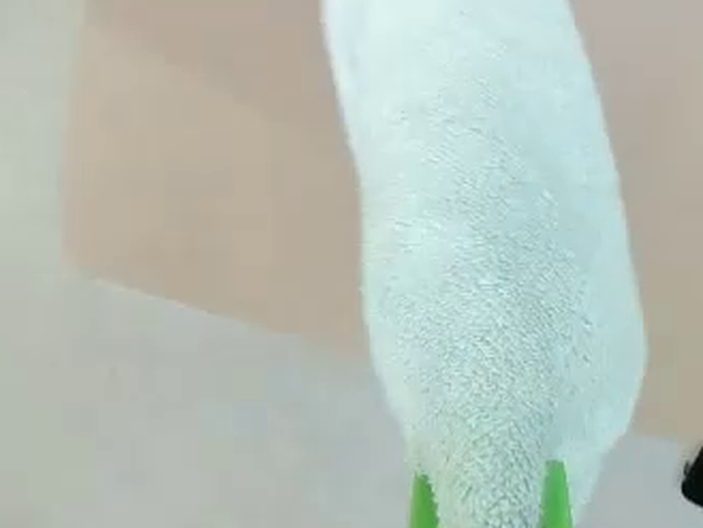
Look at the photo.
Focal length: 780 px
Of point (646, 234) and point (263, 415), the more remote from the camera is point (263, 415).
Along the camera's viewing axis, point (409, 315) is 0.5 ft out.
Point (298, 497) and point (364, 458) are 0.7 ft apart.
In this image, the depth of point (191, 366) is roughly 5.5 ft.
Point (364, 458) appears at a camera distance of 5.4 ft.
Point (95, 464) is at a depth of 6.1 ft.
